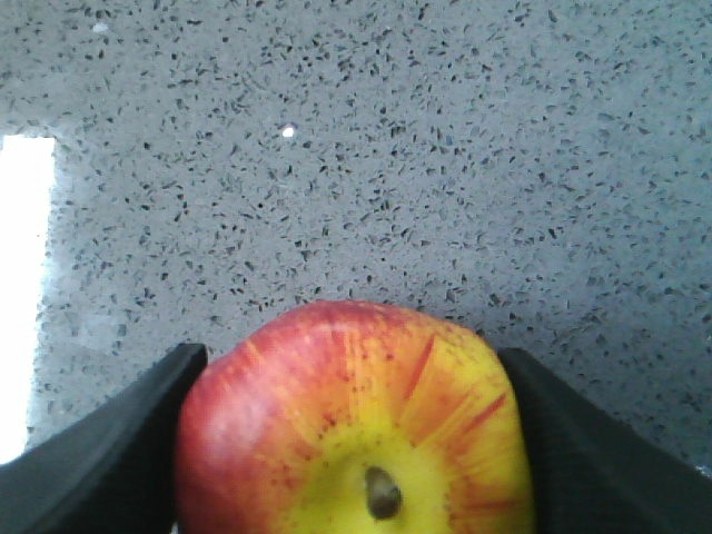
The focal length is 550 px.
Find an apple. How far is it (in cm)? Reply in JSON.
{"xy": [357, 417], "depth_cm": 8.4}
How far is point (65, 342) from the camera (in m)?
0.148
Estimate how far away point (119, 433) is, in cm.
8.0
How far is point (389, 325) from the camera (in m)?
0.092
